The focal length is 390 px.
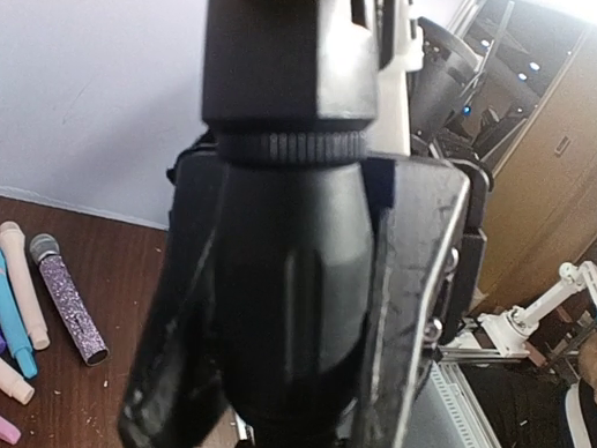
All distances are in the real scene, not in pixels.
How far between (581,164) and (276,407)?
2.843 metres

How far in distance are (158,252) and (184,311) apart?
684mm

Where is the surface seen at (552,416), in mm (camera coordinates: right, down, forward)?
(674, 487, 785)

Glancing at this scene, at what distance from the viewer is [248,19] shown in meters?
0.050

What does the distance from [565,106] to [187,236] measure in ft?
9.888

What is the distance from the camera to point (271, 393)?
0.190 ft

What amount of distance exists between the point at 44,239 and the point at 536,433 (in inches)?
44.47

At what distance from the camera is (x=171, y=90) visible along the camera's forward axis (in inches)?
26.23

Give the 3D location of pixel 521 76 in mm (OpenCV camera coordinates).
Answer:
(1981, -1348, 2945)

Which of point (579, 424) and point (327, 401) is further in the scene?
point (579, 424)

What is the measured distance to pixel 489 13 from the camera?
0.643 meters

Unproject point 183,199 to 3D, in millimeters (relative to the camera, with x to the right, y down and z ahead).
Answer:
(-26, -6, 85)

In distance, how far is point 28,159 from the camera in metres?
0.648

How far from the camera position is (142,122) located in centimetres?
68.6

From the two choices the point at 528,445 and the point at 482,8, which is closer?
the point at 482,8

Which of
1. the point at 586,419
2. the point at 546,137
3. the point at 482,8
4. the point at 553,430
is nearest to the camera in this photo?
the point at 482,8

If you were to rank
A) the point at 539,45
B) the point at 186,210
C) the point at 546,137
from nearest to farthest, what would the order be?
1. the point at 186,210
2. the point at 546,137
3. the point at 539,45

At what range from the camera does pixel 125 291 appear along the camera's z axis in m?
0.587

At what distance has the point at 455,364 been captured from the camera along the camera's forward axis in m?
0.844

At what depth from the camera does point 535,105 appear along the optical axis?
8.559 feet

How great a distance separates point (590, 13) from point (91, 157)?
2.919 feet

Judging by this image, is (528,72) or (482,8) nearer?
(482,8)
